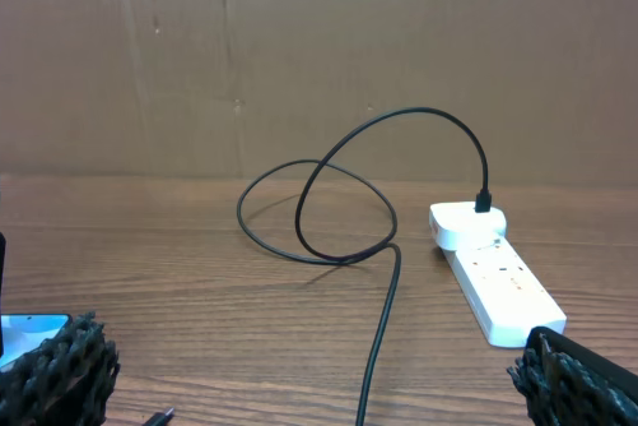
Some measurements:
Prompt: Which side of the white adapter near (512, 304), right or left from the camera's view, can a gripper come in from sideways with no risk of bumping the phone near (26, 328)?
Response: Right.

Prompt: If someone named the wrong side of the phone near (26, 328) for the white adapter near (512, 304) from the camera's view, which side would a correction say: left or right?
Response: Right.

